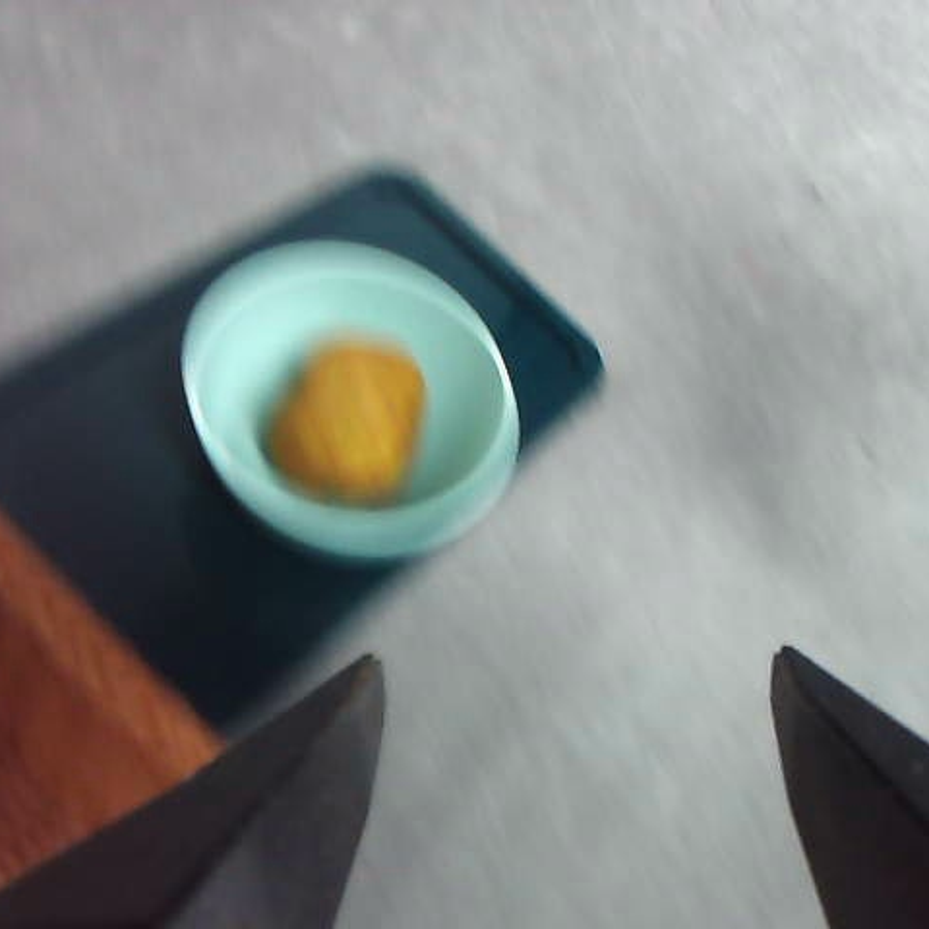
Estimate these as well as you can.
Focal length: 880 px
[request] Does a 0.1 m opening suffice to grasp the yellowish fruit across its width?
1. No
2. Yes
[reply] 2
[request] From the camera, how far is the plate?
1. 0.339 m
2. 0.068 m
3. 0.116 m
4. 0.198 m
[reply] 1
